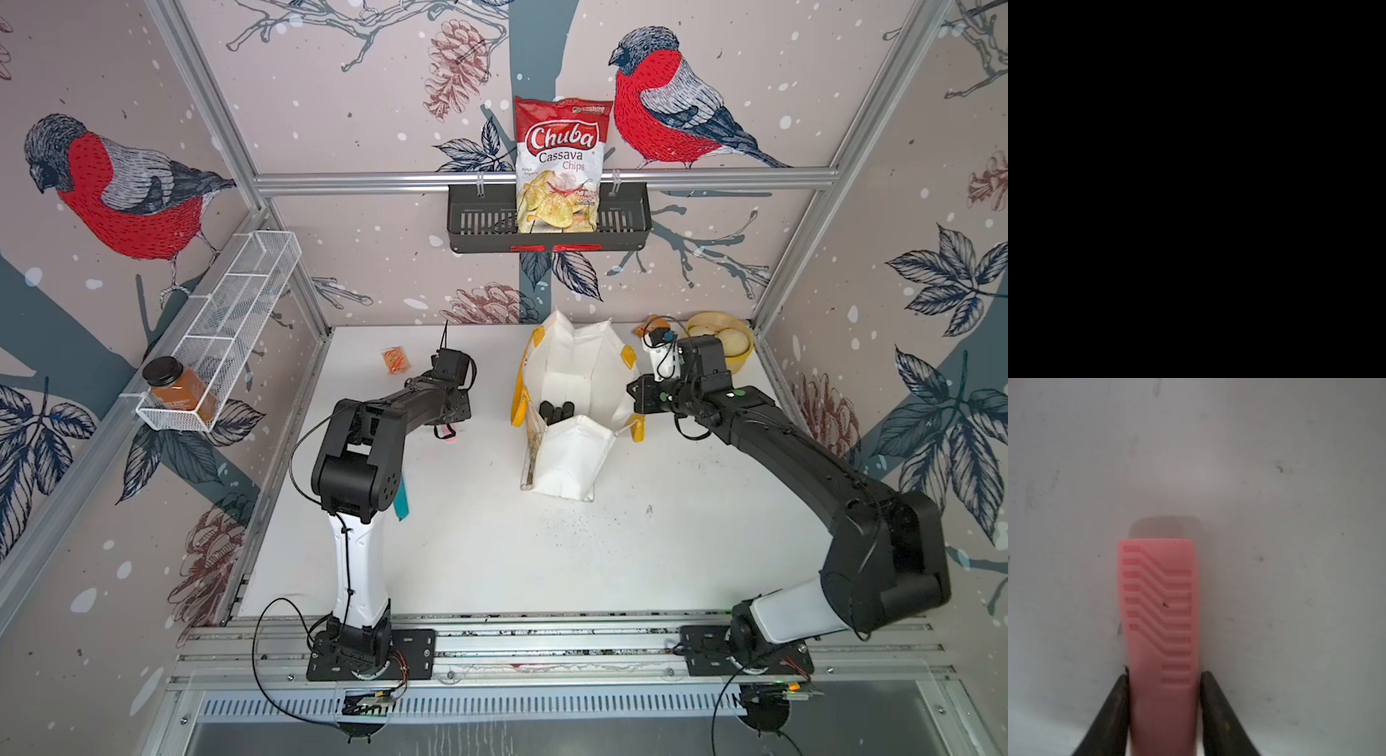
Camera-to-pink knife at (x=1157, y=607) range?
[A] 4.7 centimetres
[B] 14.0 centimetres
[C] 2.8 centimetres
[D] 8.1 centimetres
[D]
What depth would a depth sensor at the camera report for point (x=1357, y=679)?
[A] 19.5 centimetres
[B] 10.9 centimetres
[B]
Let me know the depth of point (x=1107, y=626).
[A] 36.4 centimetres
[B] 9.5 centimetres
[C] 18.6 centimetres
[B]
